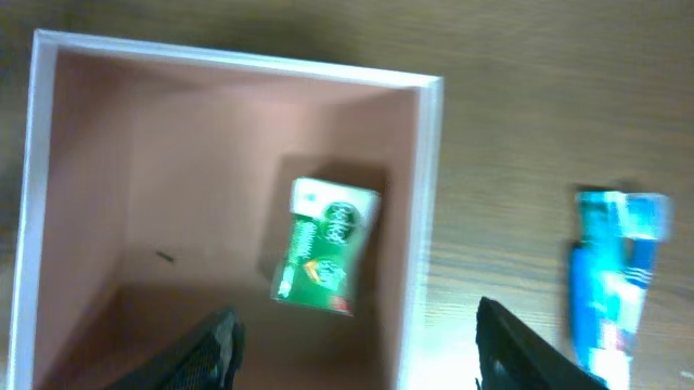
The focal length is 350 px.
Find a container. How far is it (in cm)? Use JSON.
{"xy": [177, 130], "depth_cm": 25.6}
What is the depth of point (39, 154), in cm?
16.6
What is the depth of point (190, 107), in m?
0.256
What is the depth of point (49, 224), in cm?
17.4
